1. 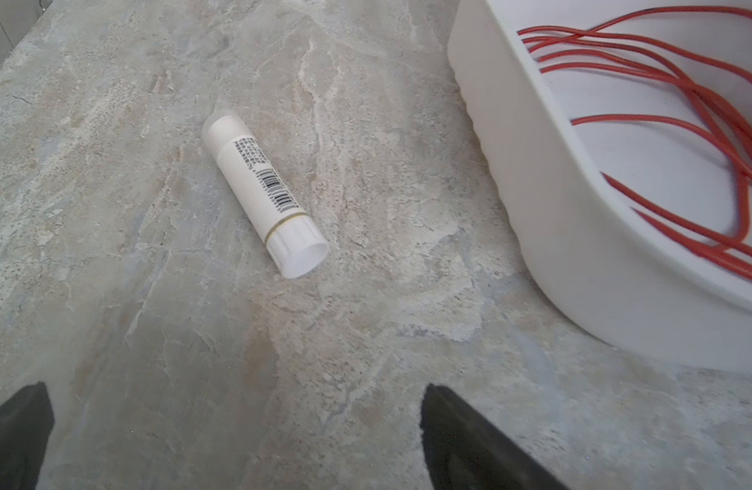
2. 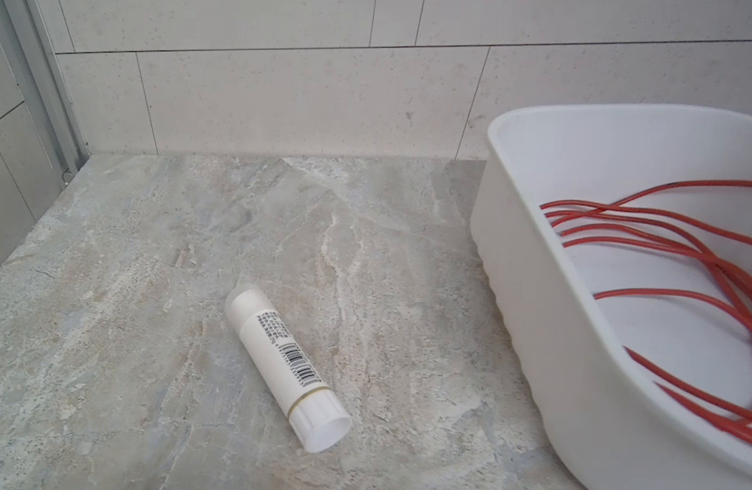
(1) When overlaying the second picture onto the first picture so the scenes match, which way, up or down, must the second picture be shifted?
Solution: up
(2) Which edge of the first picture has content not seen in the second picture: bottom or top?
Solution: bottom
